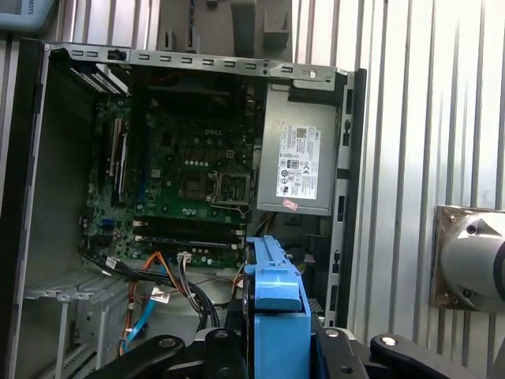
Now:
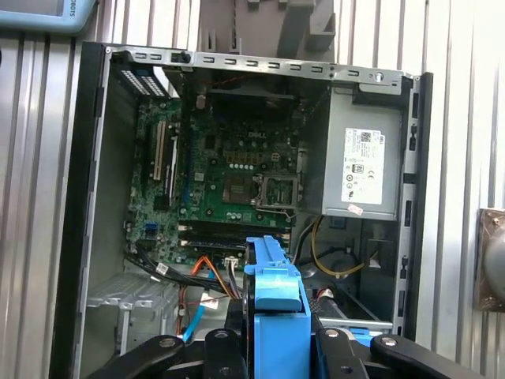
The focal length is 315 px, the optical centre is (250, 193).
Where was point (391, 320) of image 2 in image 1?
[324, 314]
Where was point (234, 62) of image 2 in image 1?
[169, 59]
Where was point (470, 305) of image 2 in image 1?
[427, 301]
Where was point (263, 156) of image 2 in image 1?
[218, 153]
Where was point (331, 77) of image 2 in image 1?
[265, 74]
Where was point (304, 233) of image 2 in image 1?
[258, 229]
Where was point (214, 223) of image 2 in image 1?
[170, 219]
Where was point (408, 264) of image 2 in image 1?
[340, 258]
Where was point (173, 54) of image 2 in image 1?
[109, 52]
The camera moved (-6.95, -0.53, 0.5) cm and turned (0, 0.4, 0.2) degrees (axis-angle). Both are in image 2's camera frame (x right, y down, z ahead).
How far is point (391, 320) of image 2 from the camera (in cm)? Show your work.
Same point in image 1: (324, 314)
Lens distortion: small
With the camera's turn undone = (324, 314) rotated by (0, -0.4, -0.2) degrees = (322, 314)
Shift in x = 322 - 391 = -69 px
Pixels from centre = 322 - 250 = 72 px
Depth = (focal length * move right - pixels from centre * move ahead) / shift = (315 * (-6.95) - 72 * 0.5) / (-69) = (-2189.25 - 36) / (-69) = -2225.25 / (-69) = 32.2 cm
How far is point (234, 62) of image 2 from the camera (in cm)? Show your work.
Same point in image 1: (169, 59)
Lens distortion: small
With the camera's turn undone = (169, 59) rotated by (0, -0.4, -0.2) degrees = (166, 59)
Shift in x = 166 - 234 = -68 px
Pixels from centre = 166 - 250 = -84 px
Depth = (focal length * move right - pixels from centre * move ahead) / shift = (315 * (-6.95) - (-84) * 0.5) / (-68) = (-2189.25 - (-42)) / (-68) = -2147.25 / (-68) = 31.6 cm
